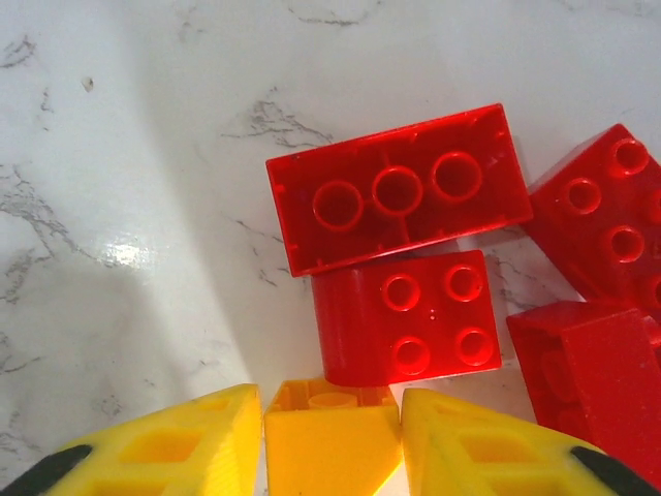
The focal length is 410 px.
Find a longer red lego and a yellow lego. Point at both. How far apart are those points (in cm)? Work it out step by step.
Longer red lego: at (407, 188), depth ≈ 10.8 cm
Yellow lego: at (334, 441), depth ≈ 9.2 cm
Offset in the image plane ≈ 6.3 cm
Depth offset = 10.8 − 9.2 = 1.6 cm
Distance = √(offset in the image plane² + depth offset²) = √(6.3² + 1.6²) = 6.5 cm
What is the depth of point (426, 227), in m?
0.106
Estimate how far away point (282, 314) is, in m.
0.126
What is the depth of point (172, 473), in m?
0.057
